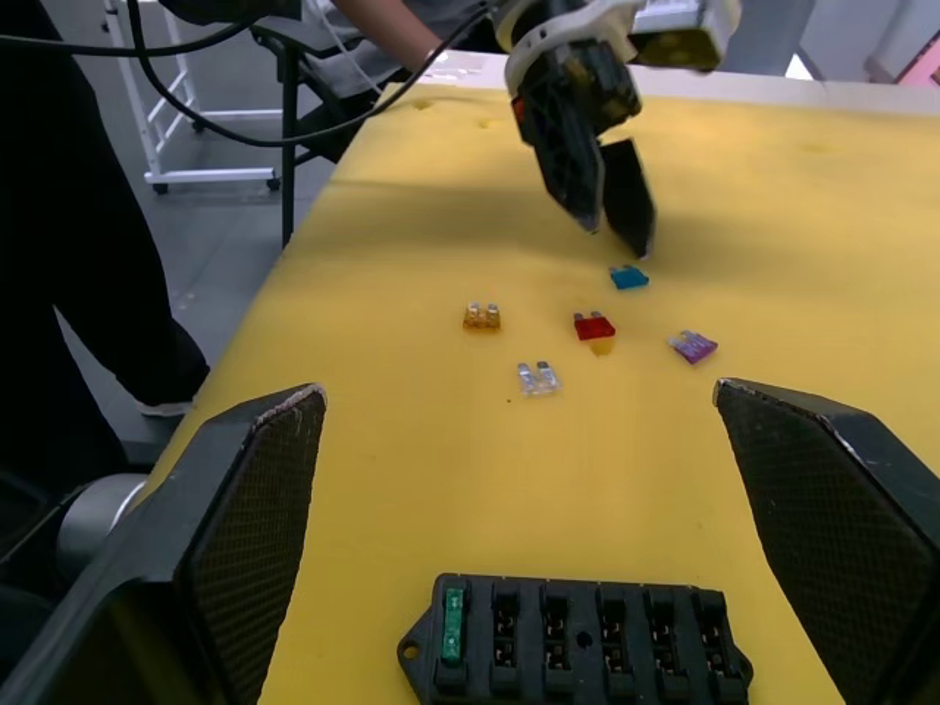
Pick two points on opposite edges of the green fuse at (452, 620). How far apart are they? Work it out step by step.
Physical span ≈ 2.3 cm
Edges: (451, 666), (454, 588)
Apparent span = √((454 - 451)² + (666 - 588)²) = 78 px
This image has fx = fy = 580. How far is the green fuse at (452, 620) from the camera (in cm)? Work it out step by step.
Depth = focal length × physical span / apparent span = 580 × 2.3 / 78 = 17.1 cm
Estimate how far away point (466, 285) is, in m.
0.318
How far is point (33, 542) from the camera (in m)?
0.355
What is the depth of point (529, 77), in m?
0.306
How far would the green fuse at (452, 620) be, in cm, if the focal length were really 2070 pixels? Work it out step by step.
Depth = focal length × physical span / apparent span = 2070 × 2.3 / 78 = 61.0 cm
